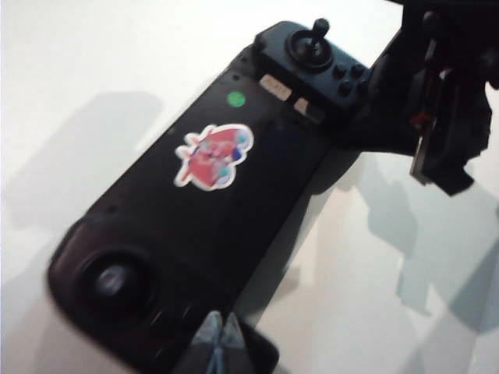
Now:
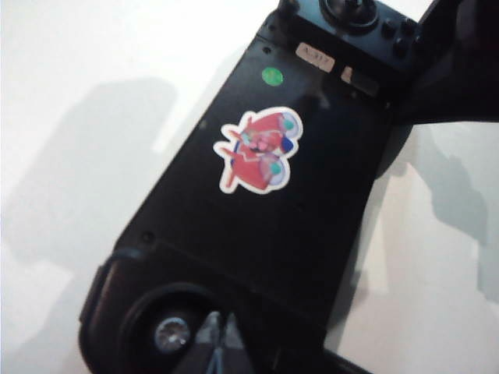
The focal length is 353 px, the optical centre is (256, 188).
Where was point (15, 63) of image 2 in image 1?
[35, 67]
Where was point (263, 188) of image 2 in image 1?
[210, 186]
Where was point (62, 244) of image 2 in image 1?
[50, 210]
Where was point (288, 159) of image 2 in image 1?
[235, 166]
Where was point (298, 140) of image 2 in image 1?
[247, 152]
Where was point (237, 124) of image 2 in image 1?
[199, 133]
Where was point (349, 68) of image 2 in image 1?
[302, 99]
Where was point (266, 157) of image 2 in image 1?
[217, 162]
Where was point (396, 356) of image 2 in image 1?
[310, 339]
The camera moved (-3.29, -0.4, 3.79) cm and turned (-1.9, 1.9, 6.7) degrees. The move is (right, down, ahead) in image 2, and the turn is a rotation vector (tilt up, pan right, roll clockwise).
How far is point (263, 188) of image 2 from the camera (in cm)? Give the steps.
Same point in image 1: (210, 186)
Lens distortion: small
With the camera's turn undone = (210, 186) rotated by (1.9, -1.9, -6.7) degrees = (197, 180)
Disparity in x = 197 - 263 = -66 px
Pixels from centre = 197 - 256 = -59 px
Depth = (focal length * move right - pixels from centre * move ahead) / disparity = (353 * (-3.29) - (-59) * 3.79) / (-66) = (-1161.37 - (-223.61)) / (-66) = -937.76 / (-66) = 14.2 cm
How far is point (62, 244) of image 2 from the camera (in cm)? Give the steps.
Same point in image 1: (50, 210)
Lens distortion: small
With the camera's turn undone = (50, 210) rotated by (1.9, -1.9, -6.7) degrees = (38, 224)
Disparity in x = 38 - 62 = -24 px
Pixels from centre = 38 - 256 = -218 px
Depth = (focal length * move right - pixels from centre * move ahead) / disparity = (353 * (-3.29) - (-218) * 3.79) / (-24) = (-1161.37 - (-826.22)) / (-24) = -335.15 / (-24) = 14.0 cm
